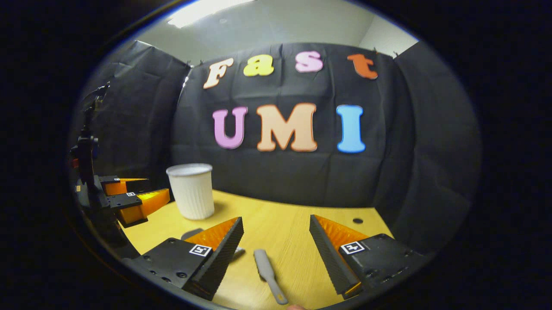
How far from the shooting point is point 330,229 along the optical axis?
0.326ft

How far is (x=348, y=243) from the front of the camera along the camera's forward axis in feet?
0.238

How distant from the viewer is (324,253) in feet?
0.248

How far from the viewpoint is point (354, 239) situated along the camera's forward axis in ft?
0.249

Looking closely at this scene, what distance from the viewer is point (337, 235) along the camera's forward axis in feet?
0.289

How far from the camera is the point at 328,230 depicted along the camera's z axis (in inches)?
3.89

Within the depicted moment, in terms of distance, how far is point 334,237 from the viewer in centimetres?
8.5

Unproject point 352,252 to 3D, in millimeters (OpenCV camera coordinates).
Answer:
(46, 64, 55)

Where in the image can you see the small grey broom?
(265,269)

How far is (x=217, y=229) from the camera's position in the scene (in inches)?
3.99

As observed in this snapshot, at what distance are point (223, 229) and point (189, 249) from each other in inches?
1.97

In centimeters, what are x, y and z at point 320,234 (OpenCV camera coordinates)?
(3.6, 7.2, 9.5)
